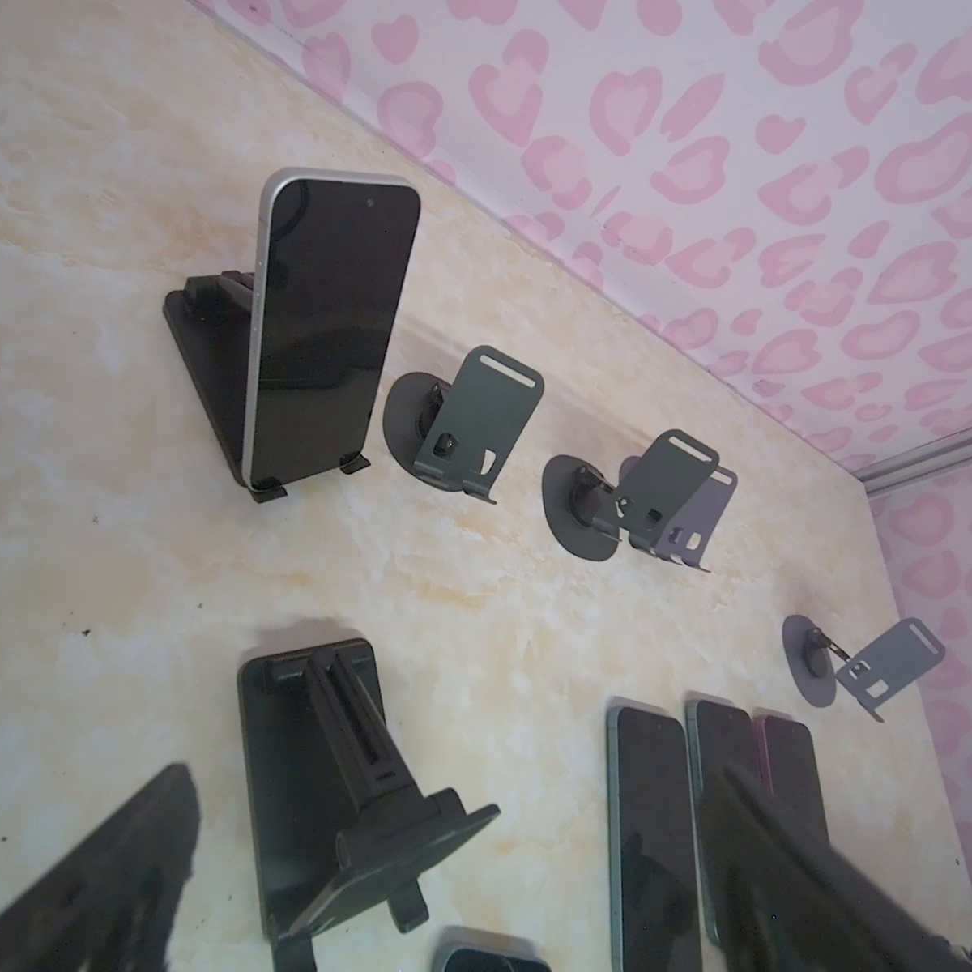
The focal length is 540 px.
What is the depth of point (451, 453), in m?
0.34
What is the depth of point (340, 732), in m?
0.23
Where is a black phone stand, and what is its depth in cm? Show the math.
Pixel: (454, 427)
Edge pixels: (425, 482), (487, 345)
Size in pixels = √((487 − 425)² + (482 − 345)²) = 150 px
True size ≈ 8.6 cm
Depth = focal length × true size / size in pixels = 540 × 8.6 / 150 = 31.0 cm
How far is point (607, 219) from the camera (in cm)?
54.2
